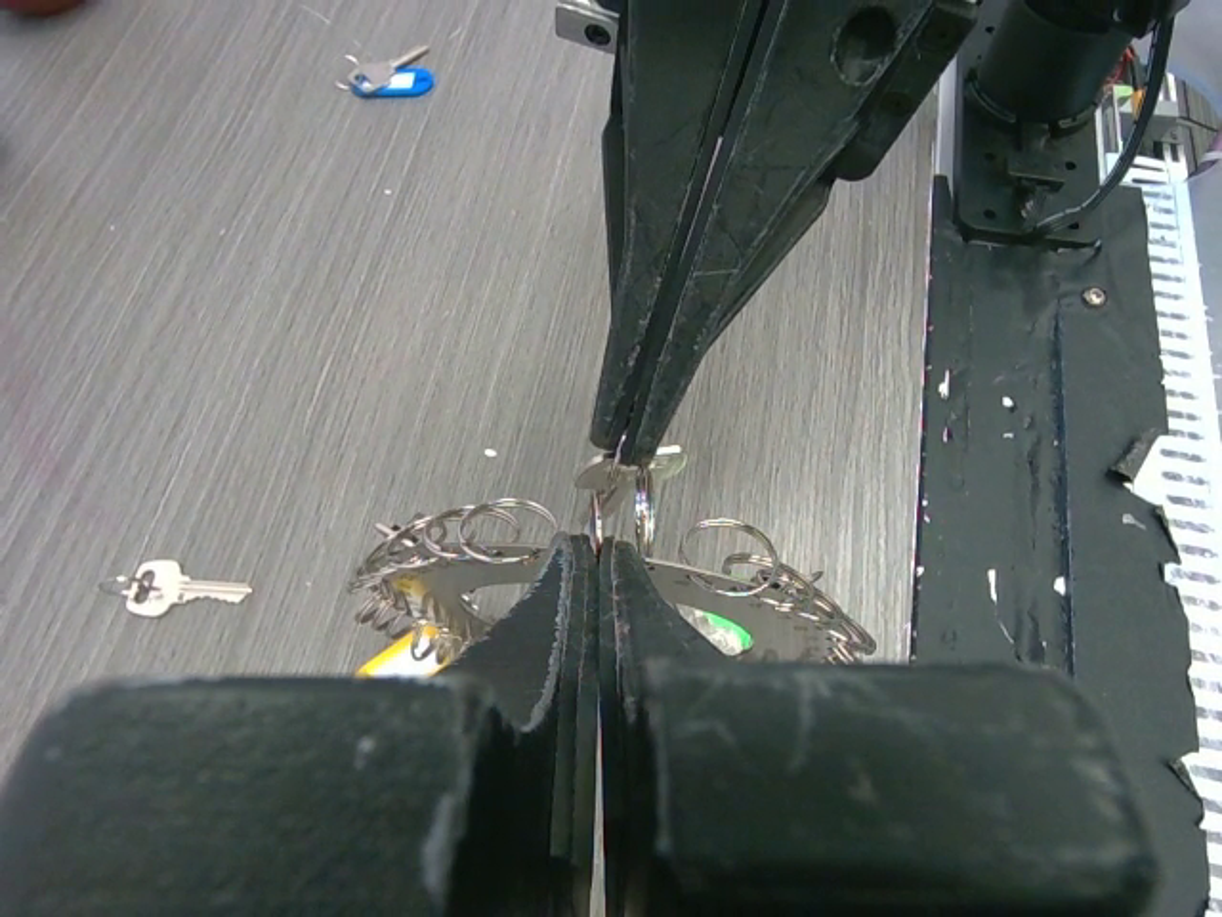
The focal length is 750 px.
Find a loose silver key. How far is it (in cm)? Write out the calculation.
Pixel: (172, 589)
Opposite edges: (125, 588), (251, 588)
Span in the image = 251 - 125 = 126 px
Actual span ≈ 5.5 cm
Depth = focal length · actual span / span in the image = 750 · 5.5 / 126 = 32.7 cm
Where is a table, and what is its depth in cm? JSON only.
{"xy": [287, 344], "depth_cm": 36.7}
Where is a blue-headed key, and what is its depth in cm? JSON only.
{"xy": [388, 79], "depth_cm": 43.9}
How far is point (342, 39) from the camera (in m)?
0.46
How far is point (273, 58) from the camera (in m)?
0.46
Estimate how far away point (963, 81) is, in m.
0.41
